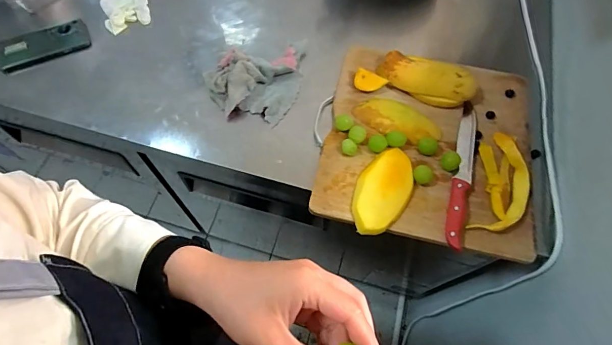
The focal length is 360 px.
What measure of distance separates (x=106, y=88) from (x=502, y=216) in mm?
731

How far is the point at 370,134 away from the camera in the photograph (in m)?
0.612

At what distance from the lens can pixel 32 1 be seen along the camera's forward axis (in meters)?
0.751

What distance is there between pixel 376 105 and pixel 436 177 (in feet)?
0.520

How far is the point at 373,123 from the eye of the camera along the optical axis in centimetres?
62.0

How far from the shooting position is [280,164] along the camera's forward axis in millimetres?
606

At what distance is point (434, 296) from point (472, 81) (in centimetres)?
68.0

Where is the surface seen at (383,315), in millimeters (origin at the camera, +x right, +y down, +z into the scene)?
(253, 469, 1194)

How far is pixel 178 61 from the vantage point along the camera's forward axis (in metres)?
0.703

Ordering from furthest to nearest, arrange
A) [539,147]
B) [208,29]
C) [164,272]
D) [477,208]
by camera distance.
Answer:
[208,29] > [539,147] > [477,208] > [164,272]

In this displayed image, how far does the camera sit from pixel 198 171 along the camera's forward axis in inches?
26.74

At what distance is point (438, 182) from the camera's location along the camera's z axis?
580mm

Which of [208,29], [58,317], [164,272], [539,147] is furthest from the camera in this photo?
[208,29]

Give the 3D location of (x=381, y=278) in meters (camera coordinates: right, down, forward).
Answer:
(0.221, 0.312, 1.066)

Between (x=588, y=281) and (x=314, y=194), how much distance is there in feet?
1.267

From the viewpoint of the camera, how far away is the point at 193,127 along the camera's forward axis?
2.084 feet

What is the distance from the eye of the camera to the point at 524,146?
2.062ft

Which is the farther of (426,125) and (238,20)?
(238,20)

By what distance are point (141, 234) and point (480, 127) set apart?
56.2 centimetres

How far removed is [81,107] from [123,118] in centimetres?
9.2

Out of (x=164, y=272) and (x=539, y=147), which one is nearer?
(x=164, y=272)

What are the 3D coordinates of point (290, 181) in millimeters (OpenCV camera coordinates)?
(-26, 14, 593)
